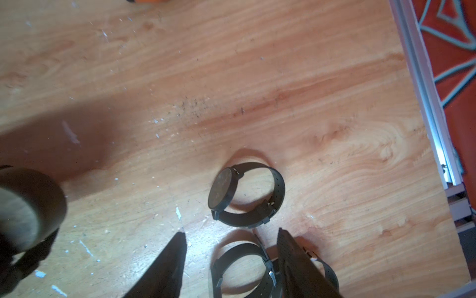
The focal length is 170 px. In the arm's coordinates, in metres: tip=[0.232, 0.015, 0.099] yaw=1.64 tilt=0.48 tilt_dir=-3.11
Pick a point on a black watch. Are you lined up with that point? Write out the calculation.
Black watch: at (250, 219)
Going straight down, the gripper lands at: (232, 196)
Gap right in the picture: about 0.018 m
Gap up in the picture: about -0.017 m
Picture right, in the arm's axes = (cos(yaw), sin(yaw)) = (cos(1.64), sin(1.64)) = (-0.069, 0.998)
Picture up, in the arm's axes = (-sin(yaw), cos(yaw)) = (-0.998, -0.069)
Move = gap right * picture right + gap up * picture up = 0.018 * (-0.069, 0.998) + (-0.017) * (-0.998, -0.069) = (0.016, 0.019) m
Goal = tip + move = (0.232, 0.015) + (0.016, 0.019) = (0.248, 0.034) m
Distance to move = sqrt(0.016^2 + 0.019^2) = 0.025 m
Lined up (within 0.02 m)? 0.025 >= 0.02, so no
